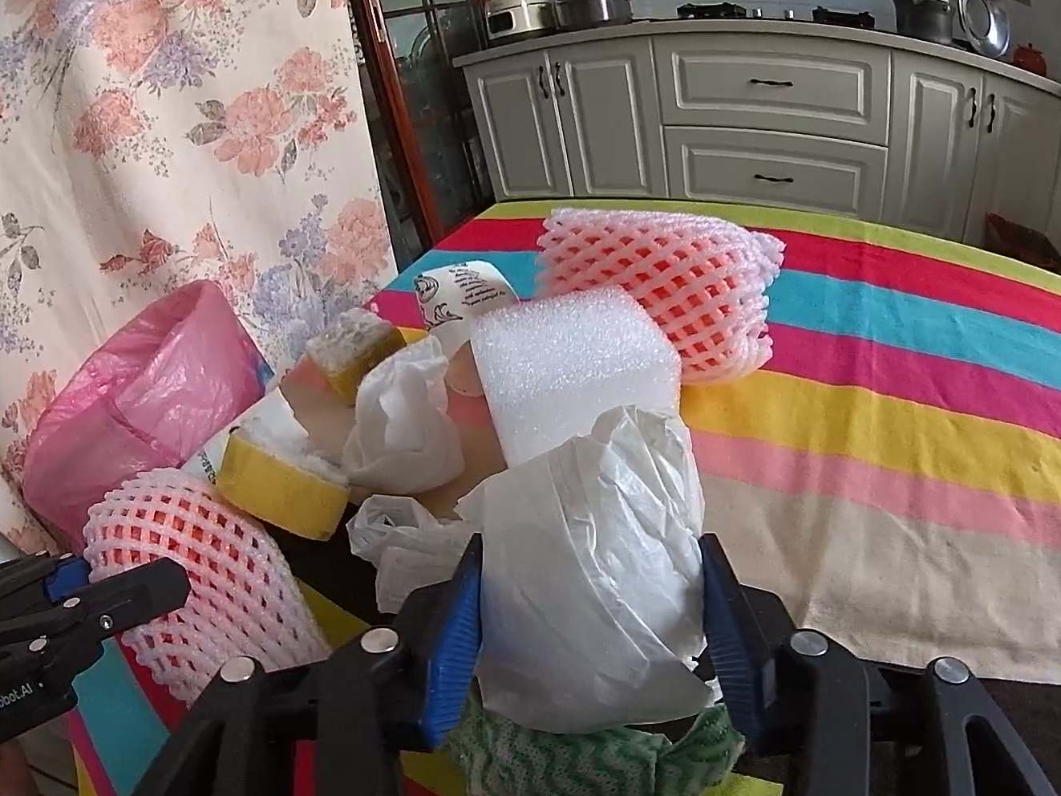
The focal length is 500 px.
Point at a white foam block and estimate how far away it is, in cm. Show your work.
Pixel: (560, 362)
Edges: (485, 394), (665, 337)
Size in pixels = √((665 - 485)² + (394 - 337)²) = 189 px
Real size ≈ 5.9 cm
Depth = focal length · real size / size in pixels = 500 · 5.9 / 189 = 15.6 cm
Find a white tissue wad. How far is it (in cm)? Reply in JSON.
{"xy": [591, 554], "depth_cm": 10.0}
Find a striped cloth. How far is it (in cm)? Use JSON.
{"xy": [970, 456], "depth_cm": 17.3}
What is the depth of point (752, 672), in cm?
7.2
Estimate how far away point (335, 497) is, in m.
0.175
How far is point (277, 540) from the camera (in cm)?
20.2
